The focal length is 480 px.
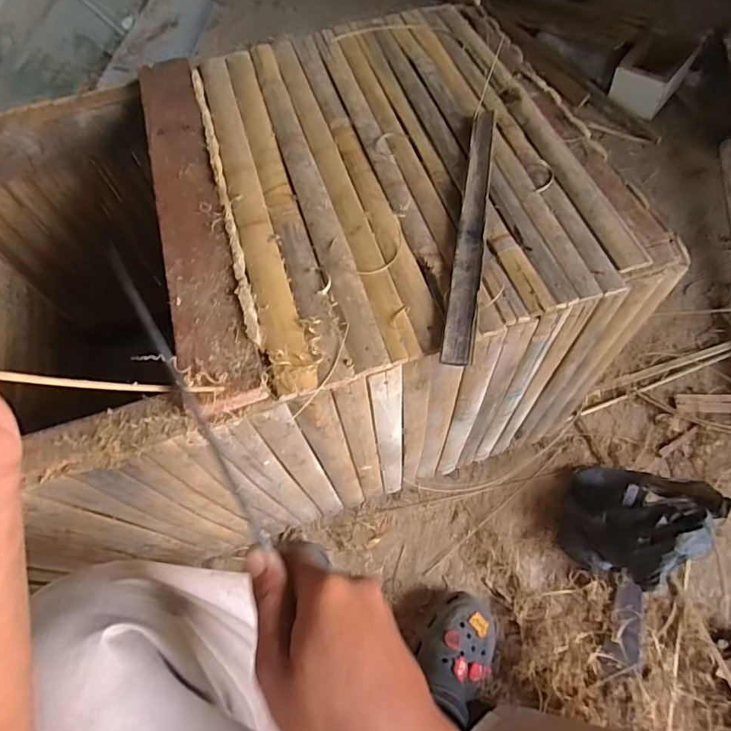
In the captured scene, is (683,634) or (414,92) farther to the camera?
(683,634)

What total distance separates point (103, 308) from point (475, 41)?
2.241 ft

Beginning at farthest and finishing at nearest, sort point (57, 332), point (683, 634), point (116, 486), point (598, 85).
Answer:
point (598, 85), point (57, 332), point (683, 634), point (116, 486)

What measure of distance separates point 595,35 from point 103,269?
4.312 feet

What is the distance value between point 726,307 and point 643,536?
54.0 centimetres

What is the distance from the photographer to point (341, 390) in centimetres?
38.0

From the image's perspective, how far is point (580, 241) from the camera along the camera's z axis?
0.411 m

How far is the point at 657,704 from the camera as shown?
61.6 cm

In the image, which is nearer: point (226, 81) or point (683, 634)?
point (226, 81)

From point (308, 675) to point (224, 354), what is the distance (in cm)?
22.8

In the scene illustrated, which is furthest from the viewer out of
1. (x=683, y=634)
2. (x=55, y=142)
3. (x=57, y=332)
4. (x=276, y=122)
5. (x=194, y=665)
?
(x=57, y=332)

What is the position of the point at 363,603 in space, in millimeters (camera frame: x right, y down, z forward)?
(-1, 124, 251)

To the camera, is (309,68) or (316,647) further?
(309,68)

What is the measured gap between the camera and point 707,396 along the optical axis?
80.7cm

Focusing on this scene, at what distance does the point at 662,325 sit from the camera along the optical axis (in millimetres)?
887

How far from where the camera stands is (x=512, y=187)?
0.441 metres

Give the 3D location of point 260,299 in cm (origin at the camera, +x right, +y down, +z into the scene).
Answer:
(-8.7, -5.5, 40.5)

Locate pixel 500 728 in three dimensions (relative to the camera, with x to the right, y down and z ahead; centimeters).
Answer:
(15.2, 40.9, 54.0)

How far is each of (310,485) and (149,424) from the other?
0.242 m

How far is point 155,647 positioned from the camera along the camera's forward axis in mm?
294

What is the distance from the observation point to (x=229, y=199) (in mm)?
455

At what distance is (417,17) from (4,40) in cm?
113.5

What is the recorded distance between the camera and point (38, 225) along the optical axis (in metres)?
0.695
